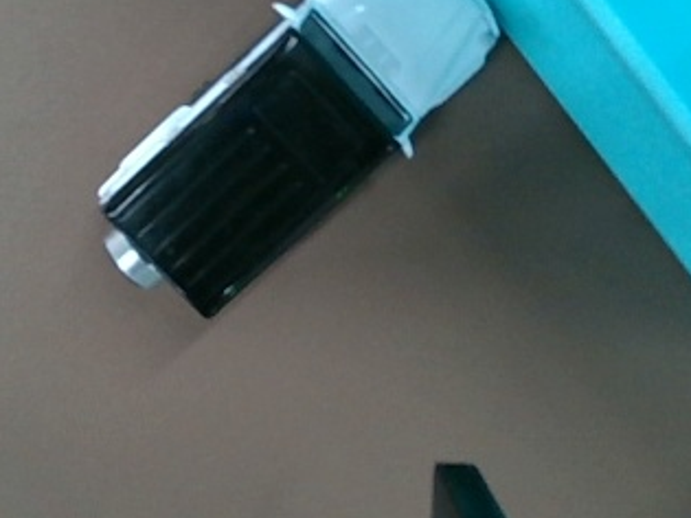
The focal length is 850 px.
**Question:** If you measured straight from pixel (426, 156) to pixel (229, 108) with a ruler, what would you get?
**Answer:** About 80 mm.

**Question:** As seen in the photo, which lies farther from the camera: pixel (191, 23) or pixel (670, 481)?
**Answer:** Pixel (670, 481).

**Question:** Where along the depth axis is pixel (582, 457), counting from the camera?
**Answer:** About 307 mm.

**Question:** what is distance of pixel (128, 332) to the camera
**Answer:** About 277 mm.

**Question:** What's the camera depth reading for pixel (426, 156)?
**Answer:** About 276 mm.

